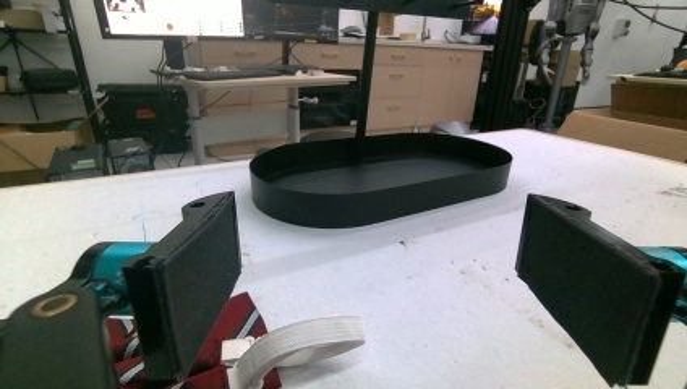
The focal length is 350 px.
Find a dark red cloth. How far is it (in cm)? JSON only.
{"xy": [238, 323], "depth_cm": 18.0}
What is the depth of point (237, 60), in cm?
237.4
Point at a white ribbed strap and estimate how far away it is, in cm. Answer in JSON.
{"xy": [307, 342], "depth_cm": 13.7}
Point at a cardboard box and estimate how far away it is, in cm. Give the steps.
Location: (647, 99)
Opposite edges: (648, 114), (649, 84)
Span in the image = sqrt((649 - 648)^2 + (114 - 84)^2) = 30 px
Real span: about 13.6 cm
Distance = focal length * real span / span in the image = 350 * 13.6 / 30 = 158.7 cm
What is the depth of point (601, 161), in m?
0.50
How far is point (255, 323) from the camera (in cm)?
18.2
